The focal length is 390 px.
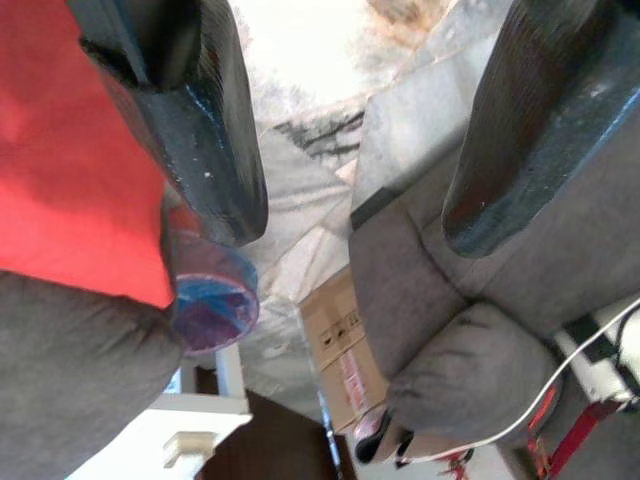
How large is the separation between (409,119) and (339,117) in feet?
0.558

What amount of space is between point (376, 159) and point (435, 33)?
0.976 ft

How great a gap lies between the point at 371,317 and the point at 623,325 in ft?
1.744

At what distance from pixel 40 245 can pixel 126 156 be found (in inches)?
4.63

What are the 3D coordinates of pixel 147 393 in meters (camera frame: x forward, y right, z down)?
(0.430, -0.193, 0.165)

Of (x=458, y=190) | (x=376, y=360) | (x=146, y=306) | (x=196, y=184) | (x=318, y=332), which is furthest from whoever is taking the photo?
(x=318, y=332)

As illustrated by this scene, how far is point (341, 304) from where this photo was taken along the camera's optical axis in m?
1.156

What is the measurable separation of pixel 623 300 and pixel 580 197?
34.0cm

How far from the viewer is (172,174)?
0.206 ft

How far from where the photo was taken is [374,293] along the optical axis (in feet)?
2.867

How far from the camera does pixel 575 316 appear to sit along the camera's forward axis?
2.795 feet

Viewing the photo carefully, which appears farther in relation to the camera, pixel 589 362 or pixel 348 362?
pixel 348 362

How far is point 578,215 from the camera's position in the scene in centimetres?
65.3

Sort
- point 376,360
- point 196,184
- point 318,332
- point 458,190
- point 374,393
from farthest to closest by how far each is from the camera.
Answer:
1. point 318,332
2. point 374,393
3. point 376,360
4. point 458,190
5. point 196,184

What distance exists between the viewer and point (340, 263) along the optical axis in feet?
3.928

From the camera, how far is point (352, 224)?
1.046 meters

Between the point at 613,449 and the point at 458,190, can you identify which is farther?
the point at 613,449

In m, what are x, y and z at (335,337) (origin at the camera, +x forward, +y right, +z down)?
(1.129, 0.037, 0.269)

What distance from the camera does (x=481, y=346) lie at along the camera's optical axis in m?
0.675

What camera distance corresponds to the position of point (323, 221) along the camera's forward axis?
1062 millimetres

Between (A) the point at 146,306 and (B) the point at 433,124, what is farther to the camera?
(B) the point at 433,124

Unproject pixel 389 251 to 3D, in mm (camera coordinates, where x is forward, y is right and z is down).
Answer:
(888, 151, 17)

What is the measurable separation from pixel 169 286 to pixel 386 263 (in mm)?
557
